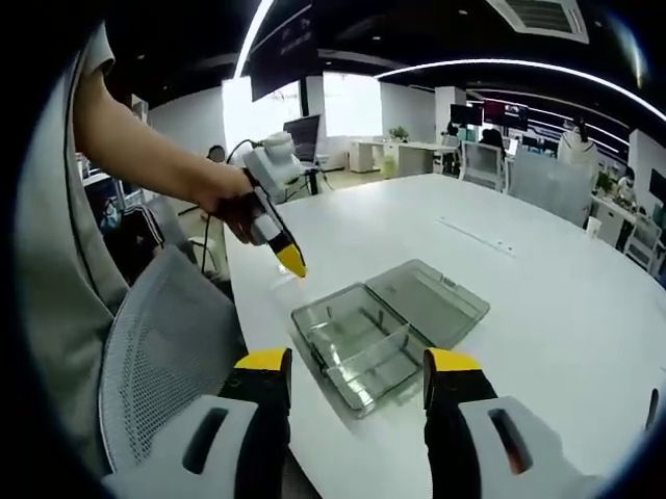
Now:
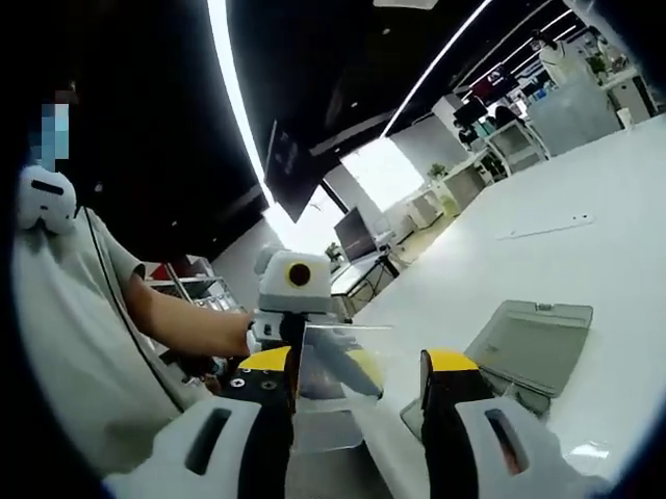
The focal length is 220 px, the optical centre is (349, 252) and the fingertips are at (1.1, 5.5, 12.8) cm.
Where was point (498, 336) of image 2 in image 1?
[400, 282]
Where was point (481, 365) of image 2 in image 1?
[382, 298]
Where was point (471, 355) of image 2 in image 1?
[373, 286]
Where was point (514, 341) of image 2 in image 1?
[412, 294]
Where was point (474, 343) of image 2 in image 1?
[377, 278]
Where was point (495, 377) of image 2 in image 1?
[389, 313]
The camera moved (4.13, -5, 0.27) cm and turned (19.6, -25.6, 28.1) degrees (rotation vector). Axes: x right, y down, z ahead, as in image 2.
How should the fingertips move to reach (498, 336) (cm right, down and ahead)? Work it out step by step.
In image 1: (400, 282)
Lens distortion: too large to triangulate
Depth ≈ 24.8 cm
Right of the camera ≈ 21.6 cm
Down from the camera ≈ 12.1 cm
From the fingertips = (right, down, depth) - fingertips = (21.6, 12.1, 24.8) - (1.1, 5.5, 12.8) = (20.5, 6.6, 12.0) cm
Is that point where the fingertips would close? no
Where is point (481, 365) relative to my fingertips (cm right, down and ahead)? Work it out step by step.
In image 1: (382, 298)
Lens distortion: too large to triangulate
Depth ≈ 21.5 cm
Right of the camera ≈ 16.6 cm
Down from the camera ≈ 14.3 cm
From the fingertips = (right, down, depth) - fingertips = (16.6, 14.3, 21.5) - (1.1, 5.5, 12.8) = (15.5, 8.8, 8.7) cm
Is that point where the fingertips would close? no
